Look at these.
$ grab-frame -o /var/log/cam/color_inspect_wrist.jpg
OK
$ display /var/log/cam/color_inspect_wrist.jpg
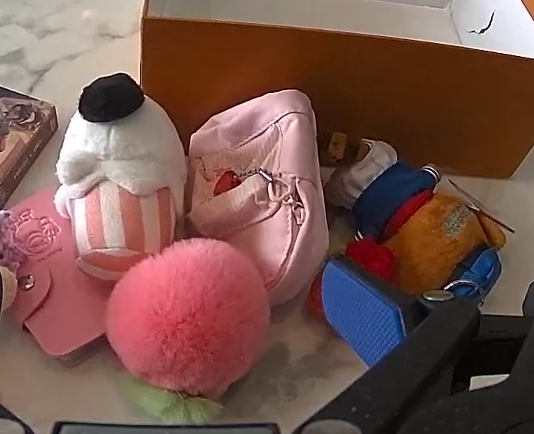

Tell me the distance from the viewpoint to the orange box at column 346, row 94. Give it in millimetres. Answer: 350 millimetres
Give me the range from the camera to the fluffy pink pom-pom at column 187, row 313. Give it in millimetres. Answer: 254 millimetres
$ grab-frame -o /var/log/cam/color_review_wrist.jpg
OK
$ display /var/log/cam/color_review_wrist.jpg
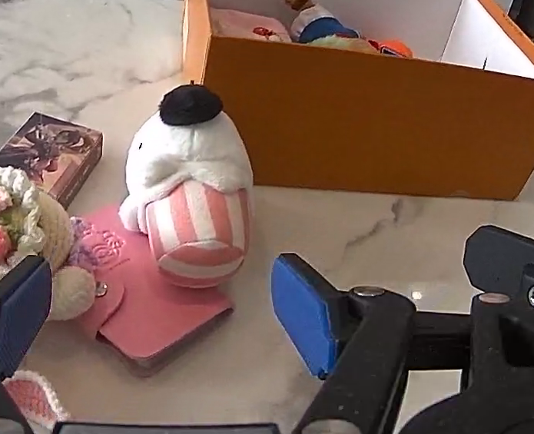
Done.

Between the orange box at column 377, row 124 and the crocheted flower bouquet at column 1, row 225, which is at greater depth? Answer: the orange box
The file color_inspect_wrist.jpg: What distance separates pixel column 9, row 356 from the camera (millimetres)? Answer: 297 millimetres
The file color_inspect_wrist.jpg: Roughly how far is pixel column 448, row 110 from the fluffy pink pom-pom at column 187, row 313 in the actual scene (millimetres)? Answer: 222 millimetres
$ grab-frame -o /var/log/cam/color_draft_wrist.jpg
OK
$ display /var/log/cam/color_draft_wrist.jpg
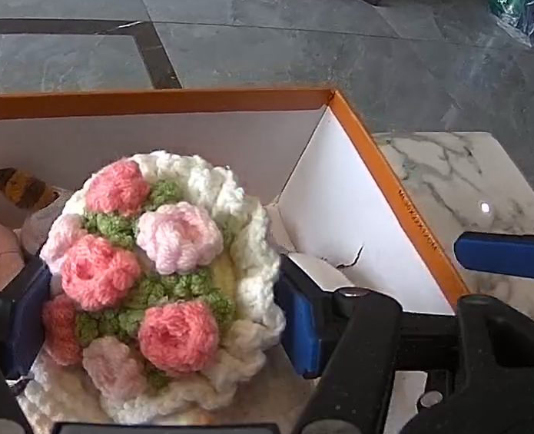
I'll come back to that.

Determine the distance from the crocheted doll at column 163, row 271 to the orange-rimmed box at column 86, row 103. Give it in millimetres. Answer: 184 millimetres
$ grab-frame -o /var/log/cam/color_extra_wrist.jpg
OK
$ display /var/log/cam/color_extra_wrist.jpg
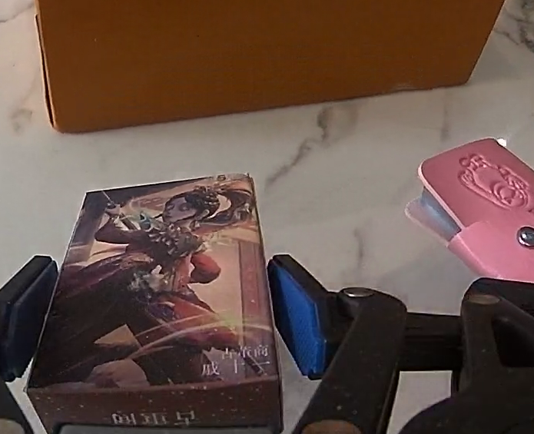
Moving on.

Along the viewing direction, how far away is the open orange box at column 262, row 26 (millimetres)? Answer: 292 millimetres
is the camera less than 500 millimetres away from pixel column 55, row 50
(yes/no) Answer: yes
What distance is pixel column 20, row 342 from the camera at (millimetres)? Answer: 105 millimetres
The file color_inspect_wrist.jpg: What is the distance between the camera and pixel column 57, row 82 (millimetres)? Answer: 412 millimetres
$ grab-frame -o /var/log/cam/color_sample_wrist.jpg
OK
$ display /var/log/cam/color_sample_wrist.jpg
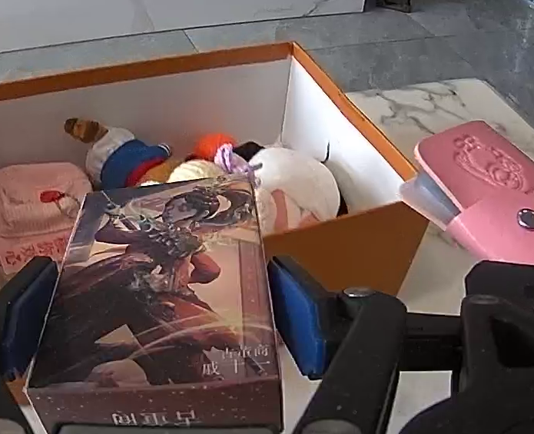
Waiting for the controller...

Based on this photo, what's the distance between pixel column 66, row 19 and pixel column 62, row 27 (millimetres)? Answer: 24 millimetres
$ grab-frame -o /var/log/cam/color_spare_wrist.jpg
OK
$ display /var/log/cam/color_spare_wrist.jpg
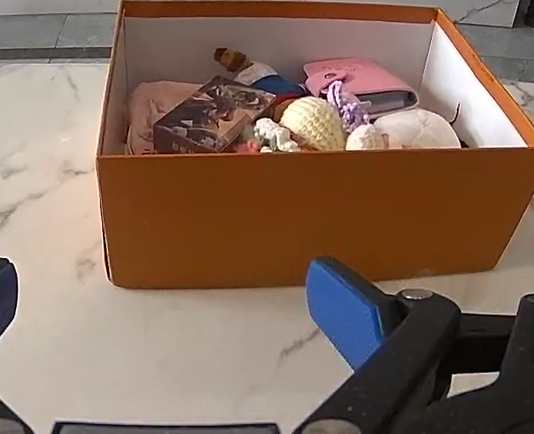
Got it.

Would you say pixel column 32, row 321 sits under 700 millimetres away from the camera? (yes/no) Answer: yes
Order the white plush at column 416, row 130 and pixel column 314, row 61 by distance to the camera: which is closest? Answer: the white plush at column 416, row 130
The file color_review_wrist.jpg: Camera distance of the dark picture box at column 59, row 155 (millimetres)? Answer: 361 millimetres
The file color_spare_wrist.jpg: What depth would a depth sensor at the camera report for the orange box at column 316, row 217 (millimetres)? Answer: 354 millimetres
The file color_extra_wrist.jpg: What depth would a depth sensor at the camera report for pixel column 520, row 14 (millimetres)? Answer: 477 millimetres
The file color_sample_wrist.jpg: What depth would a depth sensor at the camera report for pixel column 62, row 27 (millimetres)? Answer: 1416 millimetres
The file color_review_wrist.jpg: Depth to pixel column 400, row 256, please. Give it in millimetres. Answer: 403 millimetres
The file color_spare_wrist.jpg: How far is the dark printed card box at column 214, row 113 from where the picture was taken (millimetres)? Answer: 416 millimetres
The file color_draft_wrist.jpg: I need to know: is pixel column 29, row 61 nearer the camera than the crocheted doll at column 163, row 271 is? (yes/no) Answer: no
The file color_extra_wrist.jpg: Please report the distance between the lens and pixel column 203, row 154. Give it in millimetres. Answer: 322 millimetres
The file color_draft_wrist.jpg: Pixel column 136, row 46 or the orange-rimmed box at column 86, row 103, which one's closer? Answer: the orange-rimmed box at column 86, row 103
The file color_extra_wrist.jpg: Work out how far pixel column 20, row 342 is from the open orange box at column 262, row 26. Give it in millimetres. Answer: 231 millimetres
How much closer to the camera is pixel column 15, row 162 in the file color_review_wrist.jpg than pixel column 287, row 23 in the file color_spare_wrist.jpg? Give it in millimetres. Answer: 134 millimetres
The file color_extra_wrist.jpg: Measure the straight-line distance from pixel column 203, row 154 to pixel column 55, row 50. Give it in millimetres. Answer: 102 millimetres
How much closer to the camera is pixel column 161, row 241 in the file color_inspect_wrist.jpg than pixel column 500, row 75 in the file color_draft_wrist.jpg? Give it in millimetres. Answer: 1457 millimetres
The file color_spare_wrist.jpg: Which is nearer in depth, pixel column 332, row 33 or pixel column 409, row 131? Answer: pixel column 409, row 131
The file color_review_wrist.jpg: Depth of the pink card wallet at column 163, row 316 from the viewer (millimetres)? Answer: 300 millimetres
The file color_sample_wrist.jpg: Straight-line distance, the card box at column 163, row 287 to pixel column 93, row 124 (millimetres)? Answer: 334 millimetres
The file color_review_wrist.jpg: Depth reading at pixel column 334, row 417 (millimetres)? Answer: 71 millimetres
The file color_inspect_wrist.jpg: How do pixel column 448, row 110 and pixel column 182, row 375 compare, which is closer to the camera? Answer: pixel column 182, row 375
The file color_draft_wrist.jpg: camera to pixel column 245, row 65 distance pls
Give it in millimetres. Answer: 1264 millimetres
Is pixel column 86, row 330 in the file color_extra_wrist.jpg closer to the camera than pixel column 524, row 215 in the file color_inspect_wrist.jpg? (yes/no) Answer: yes
